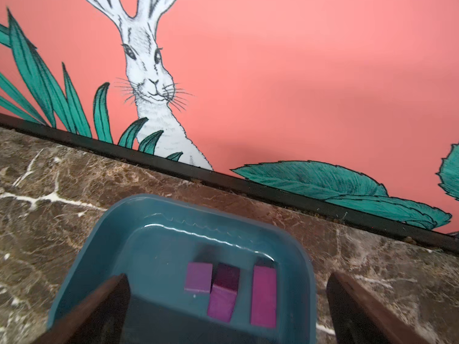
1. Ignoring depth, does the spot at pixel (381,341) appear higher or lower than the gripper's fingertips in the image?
Lower.
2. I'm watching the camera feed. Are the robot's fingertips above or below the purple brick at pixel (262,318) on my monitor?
Above.
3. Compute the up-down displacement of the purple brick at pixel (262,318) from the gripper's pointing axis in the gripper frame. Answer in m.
0.16 metres down.
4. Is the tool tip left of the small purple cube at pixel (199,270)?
No.
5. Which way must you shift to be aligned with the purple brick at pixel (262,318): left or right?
Right.
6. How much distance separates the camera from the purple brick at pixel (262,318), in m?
~0.23 metres.
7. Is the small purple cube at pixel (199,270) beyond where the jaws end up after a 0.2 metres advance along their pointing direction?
No.
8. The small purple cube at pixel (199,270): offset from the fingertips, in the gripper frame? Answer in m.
0.03 metres left, then 0.12 metres down, then 0.10 metres forward.
